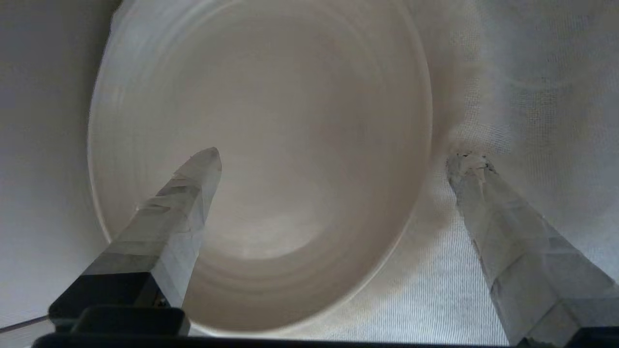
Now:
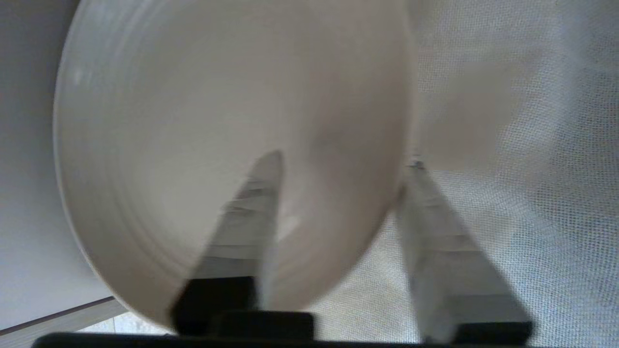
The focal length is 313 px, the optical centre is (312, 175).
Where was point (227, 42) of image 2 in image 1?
[225, 66]
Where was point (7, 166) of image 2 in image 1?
[29, 176]
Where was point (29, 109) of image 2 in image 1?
[49, 126]
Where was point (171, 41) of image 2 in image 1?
[176, 66]
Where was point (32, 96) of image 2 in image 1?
[53, 114]
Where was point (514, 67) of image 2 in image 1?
[456, 88]
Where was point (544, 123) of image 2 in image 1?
[480, 133]
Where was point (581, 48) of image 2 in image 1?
[507, 73]
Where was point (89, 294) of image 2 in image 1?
hidden
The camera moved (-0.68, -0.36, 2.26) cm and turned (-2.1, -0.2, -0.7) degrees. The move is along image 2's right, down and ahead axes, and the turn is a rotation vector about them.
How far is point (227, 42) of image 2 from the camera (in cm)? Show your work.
In image 1: (225, 66)
Lens distortion: small
With the camera's turn undone = (225, 66) rotated by (2.1, 0.2, 0.7) degrees = (226, 52)
Shift in y = 52 - 42 = 10 px
Pixels from centre = 52 - 175 = -123 px
Depth = (focal length × move down - pixels from centre × move ahead) / shift = (313 × (-0.36) - (-123) × 2.26) / 10 = (-112.68 - (-277.98)) / 10 = 165.3 / 10 = 16.5 cm
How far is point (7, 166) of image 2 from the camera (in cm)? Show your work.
In image 1: (29, 176)
Lens distortion: small
With the camera's turn undone = (29, 176) rotated by (2.1, 0.2, 0.7) degrees = (31, 161)
Shift in x = 31 - 7 = 24 px
Pixels from centre = 31 - 312 = -281 px
Depth = (focal length × move right - pixels from centre × move ahead) / shift = (313 × (-0.68) - (-281) × 2.26) / 24 = (-212.84 - (-635.06)) / 24 = 422.22 / 24 = 17.6 cm
